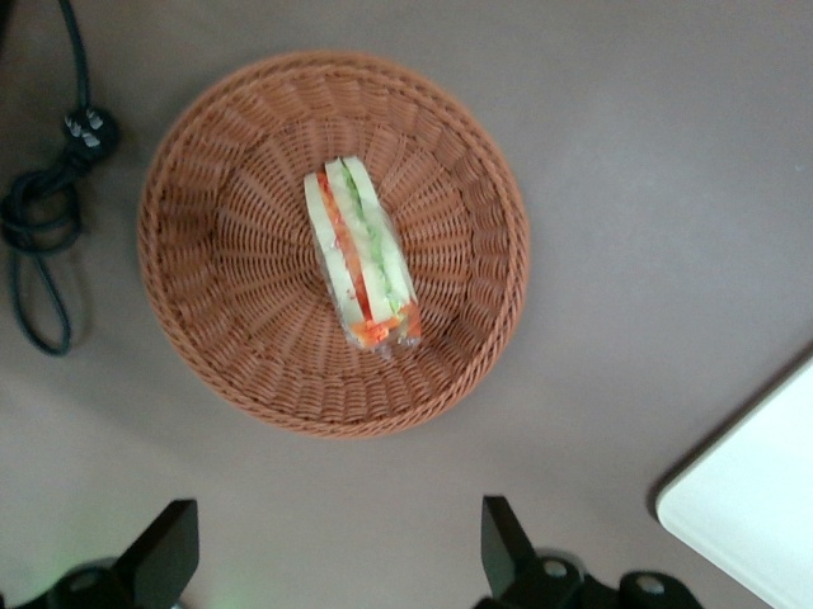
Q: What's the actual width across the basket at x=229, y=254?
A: About 288mm.
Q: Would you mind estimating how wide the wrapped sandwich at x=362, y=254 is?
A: About 53mm.
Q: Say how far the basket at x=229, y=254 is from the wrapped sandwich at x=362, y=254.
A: About 148mm.
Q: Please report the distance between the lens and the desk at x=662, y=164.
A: About 389mm.
